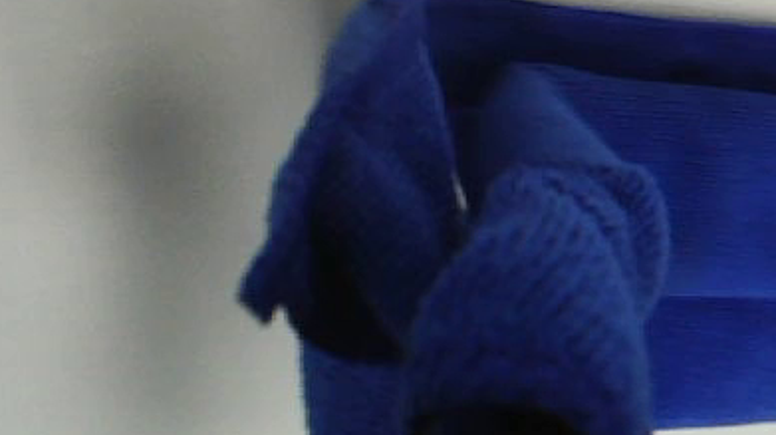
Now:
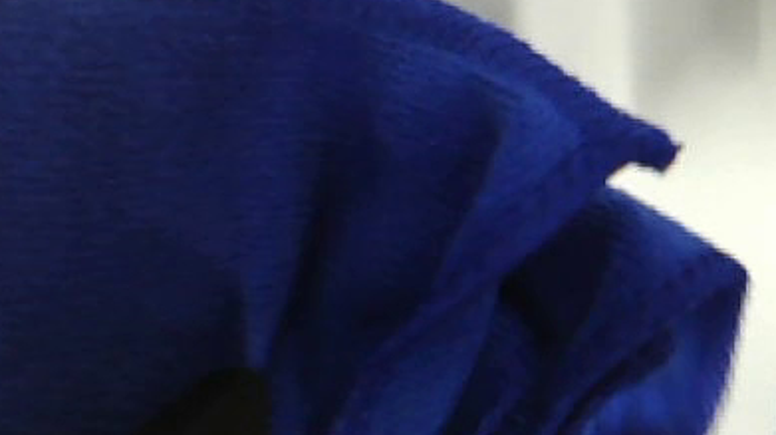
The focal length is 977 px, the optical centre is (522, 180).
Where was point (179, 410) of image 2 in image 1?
on the gripper
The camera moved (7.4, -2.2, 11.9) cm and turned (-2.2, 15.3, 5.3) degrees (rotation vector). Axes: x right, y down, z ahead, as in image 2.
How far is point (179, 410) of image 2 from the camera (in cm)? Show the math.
Match in image 1: it moves with the camera, so can't triangulate
Depth ≈ 10.3 cm
